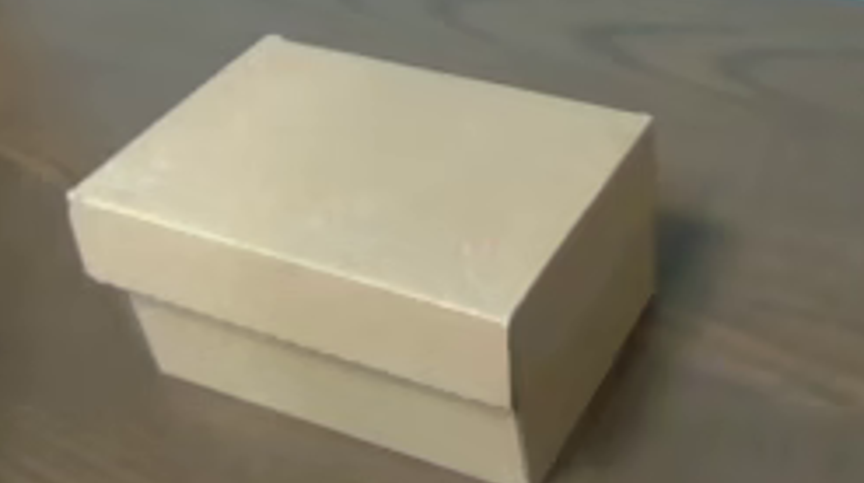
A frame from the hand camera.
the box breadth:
15.9 cm
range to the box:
42.3 cm
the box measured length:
22.3 cm
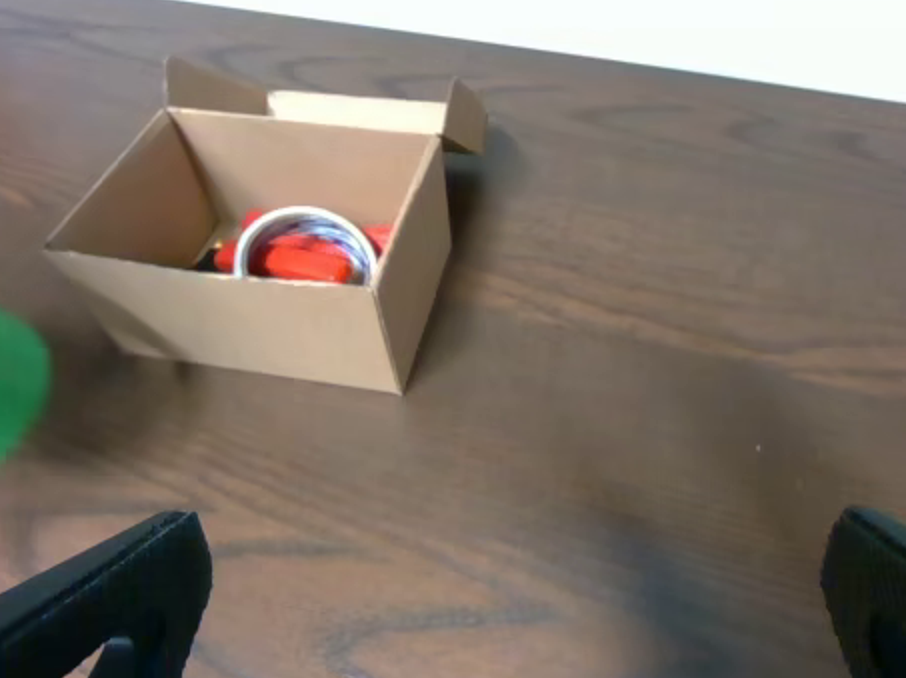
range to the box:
44.4 cm
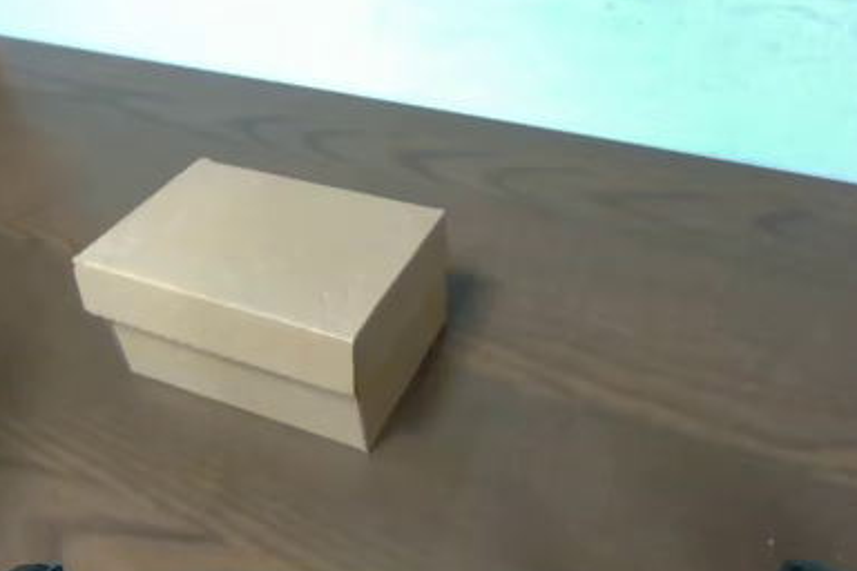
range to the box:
42.6 cm
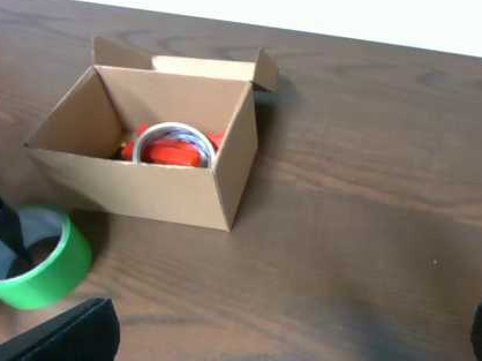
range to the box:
44.8 cm
